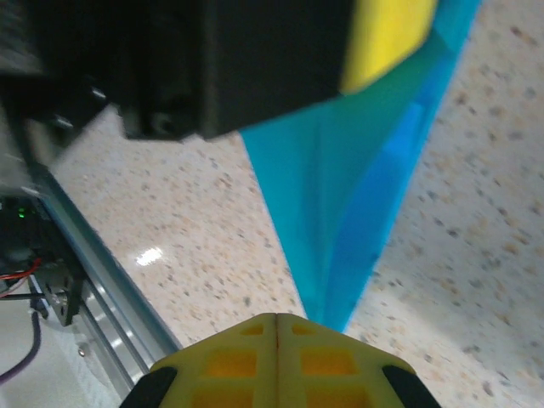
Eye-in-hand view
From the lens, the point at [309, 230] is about 128 mm away.
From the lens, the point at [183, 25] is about 73 mm away.
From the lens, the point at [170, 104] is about 84 mm away.
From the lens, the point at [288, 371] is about 63 mm away.
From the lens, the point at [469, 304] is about 98 mm away.
